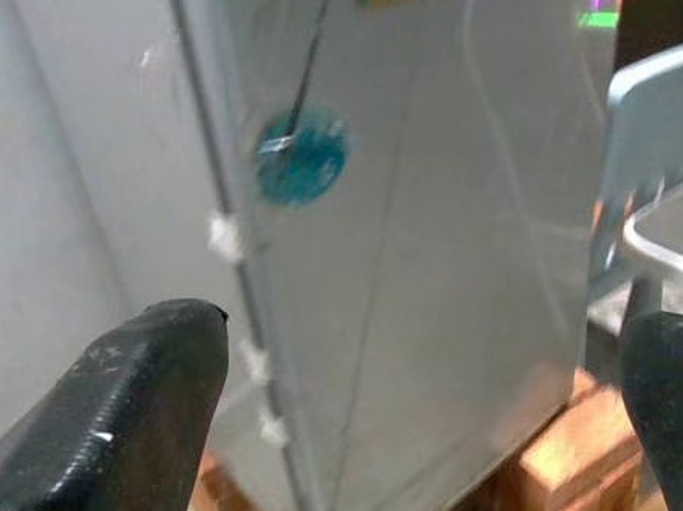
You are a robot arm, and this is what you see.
Based on this photo, what's the distance between point (614, 236) and point (25, 142) (metres)?
Answer: I get 0.828 metres.
Ranking point (614, 236) and point (346, 417) by distance from the camera, which comes out farther?
Answer: That's point (614, 236).
Point (263, 297) closer than point (379, 379)? True or false?
Answer: true
How far is point (645, 98) from me, looking through this camera (metres)?
Answer: Around 0.806 metres.
Which would the camera see as farther away: point (25, 142) or point (665, 397)?
Answer: Point (25, 142) is farther.
how far is point (665, 397) from point (263, 297) in real life
[metres]
Answer: It comes to 0.392 metres.
